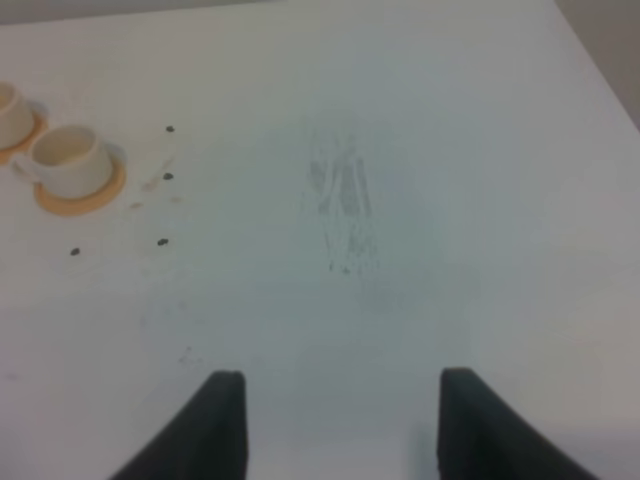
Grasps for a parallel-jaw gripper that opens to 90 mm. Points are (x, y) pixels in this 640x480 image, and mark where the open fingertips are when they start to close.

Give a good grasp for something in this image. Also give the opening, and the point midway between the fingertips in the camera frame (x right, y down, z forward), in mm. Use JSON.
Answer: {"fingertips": [[17, 186], [120, 159]], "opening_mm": 82, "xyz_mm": [-207, -56, 503]}

